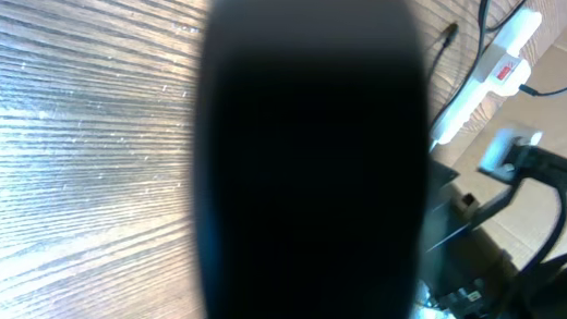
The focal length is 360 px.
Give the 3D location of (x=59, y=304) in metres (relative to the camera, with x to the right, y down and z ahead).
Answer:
(-0.145, 0.094, 0.231)

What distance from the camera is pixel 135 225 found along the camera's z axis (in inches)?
9.08

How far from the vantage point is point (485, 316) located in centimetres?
22.8

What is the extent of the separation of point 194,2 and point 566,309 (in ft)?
0.824

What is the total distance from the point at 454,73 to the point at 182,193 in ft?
1.212

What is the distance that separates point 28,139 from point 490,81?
0.502 meters

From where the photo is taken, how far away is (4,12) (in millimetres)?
118

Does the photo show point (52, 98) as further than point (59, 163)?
No

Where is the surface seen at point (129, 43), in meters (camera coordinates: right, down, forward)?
(-0.065, -0.049, 0.151)

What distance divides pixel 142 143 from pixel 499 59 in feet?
1.521

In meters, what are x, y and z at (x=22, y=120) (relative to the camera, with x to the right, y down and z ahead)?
(-0.104, -0.016, 0.143)

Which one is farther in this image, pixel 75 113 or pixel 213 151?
pixel 213 151

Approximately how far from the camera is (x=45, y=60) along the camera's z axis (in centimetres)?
13.5

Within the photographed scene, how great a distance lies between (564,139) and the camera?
739mm

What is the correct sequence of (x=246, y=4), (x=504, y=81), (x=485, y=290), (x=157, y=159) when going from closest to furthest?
1. (x=246, y=4)
2. (x=157, y=159)
3. (x=485, y=290)
4. (x=504, y=81)

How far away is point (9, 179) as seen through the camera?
0.156m

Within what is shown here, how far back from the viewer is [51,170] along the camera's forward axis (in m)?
0.166

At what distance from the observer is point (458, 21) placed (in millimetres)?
349

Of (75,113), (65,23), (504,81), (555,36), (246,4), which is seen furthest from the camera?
(555,36)

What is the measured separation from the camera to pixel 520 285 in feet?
0.727

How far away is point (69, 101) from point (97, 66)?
0.75 inches

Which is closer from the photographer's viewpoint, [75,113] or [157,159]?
[75,113]
